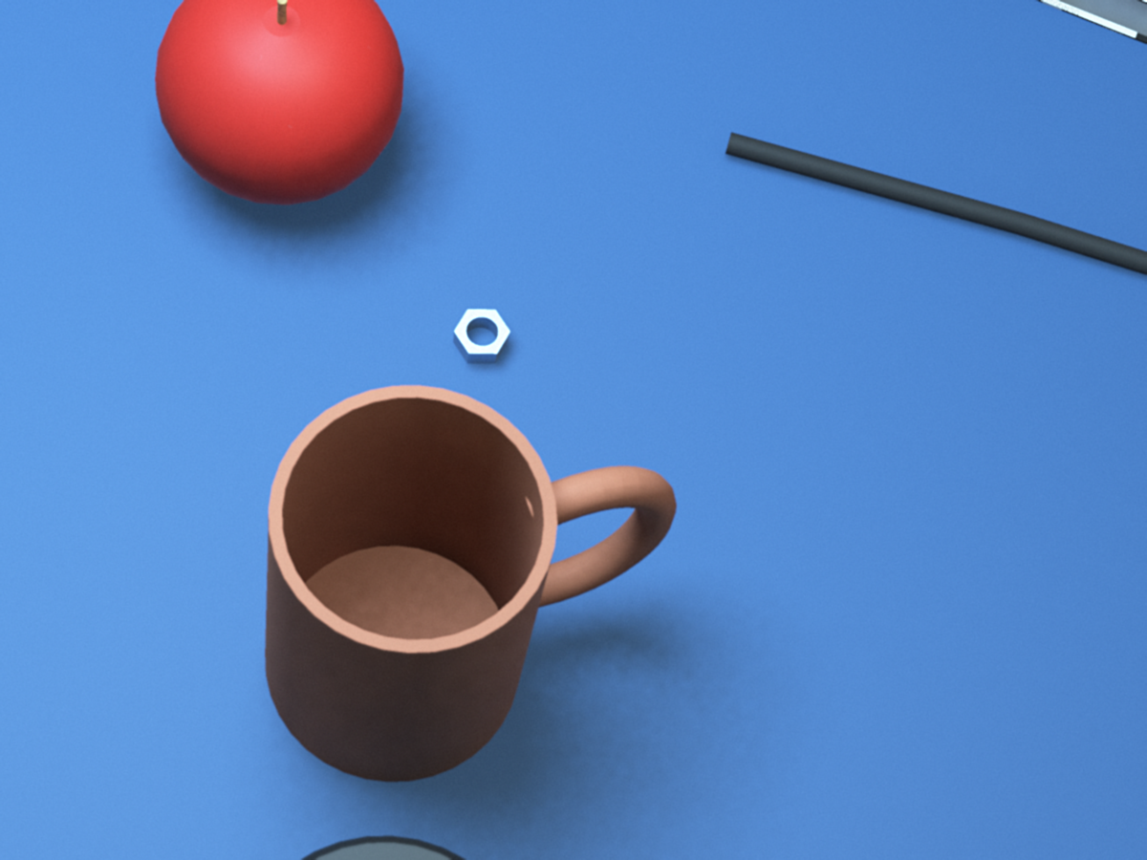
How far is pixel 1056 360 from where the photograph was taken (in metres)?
0.811

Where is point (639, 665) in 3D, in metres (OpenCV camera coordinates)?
(0.017, 0.061, 0.763)

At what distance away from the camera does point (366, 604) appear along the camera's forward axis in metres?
0.758

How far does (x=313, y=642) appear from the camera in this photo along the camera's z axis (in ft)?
2.207

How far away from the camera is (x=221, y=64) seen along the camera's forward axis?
75.7 cm

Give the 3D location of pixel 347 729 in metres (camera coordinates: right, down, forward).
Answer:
(-0.054, 0.072, 0.712)

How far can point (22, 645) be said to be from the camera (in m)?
0.748

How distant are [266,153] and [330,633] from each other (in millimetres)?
157

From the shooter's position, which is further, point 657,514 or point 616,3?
point 616,3

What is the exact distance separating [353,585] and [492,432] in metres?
0.093

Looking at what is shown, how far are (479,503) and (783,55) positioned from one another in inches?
7.51

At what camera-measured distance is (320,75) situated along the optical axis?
2.487ft

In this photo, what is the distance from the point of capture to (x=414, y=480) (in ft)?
2.378

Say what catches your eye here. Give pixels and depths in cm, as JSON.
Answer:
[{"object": "mug", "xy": [424, 562], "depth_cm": 76.4}]

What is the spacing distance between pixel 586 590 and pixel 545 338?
0.085m

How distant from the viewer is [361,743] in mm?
719

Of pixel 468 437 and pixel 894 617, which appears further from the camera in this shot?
pixel 894 617

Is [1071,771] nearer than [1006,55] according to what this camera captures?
Yes
